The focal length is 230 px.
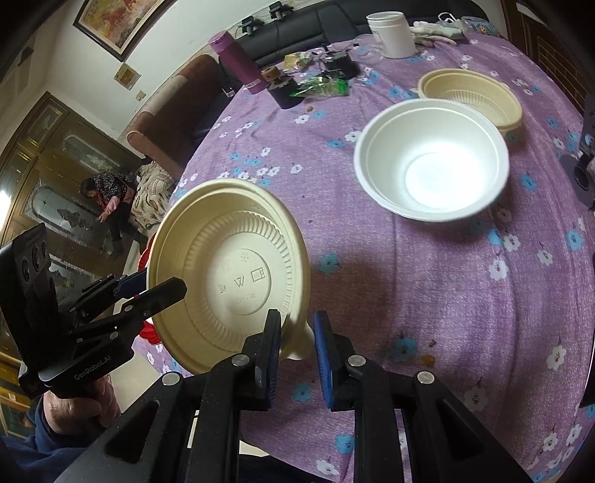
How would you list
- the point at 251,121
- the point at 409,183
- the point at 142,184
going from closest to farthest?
1. the point at 409,183
2. the point at 251,121
3. the point at 142,184

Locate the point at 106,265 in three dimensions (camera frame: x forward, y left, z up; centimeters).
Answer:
(228.5, 249.4, -13.0)

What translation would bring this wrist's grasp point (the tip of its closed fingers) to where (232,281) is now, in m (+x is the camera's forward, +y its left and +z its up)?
(0.059, 0.053, 0.015)

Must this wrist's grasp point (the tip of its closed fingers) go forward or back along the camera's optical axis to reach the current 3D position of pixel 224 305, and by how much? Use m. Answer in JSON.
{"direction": "forward", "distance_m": 0.058}

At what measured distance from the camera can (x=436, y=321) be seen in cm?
16.0

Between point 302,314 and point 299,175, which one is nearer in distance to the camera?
point 302,314

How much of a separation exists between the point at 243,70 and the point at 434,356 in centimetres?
70.0

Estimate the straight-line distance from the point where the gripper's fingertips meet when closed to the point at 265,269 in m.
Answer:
0.059

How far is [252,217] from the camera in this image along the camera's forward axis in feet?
0.591

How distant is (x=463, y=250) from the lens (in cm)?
16.7

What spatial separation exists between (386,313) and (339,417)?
0.101 metres

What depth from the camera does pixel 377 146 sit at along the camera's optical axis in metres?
0.211

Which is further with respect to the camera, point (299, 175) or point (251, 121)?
point (251, 121)

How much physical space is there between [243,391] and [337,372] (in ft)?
0.111

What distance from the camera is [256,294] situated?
0.178 metres

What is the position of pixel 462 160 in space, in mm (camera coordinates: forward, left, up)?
(176, -177, 100)

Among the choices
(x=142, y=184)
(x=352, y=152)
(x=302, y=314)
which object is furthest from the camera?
(x=142, y=184)

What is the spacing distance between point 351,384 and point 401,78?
0.447 meters

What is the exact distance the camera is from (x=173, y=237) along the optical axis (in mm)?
183

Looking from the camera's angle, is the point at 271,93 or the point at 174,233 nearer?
the point at 174,233

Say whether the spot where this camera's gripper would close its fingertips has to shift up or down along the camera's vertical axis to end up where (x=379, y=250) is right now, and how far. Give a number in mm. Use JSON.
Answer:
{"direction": "up", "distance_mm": 41}

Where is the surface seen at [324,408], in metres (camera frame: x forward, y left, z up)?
(0.170, -0.027, -0.136)

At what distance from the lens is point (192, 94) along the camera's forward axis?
1.204 meters

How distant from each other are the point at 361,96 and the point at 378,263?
0.284 meters

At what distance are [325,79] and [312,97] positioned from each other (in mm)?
49

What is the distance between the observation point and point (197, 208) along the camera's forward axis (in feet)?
0.585

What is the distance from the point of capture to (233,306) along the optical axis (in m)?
0.184
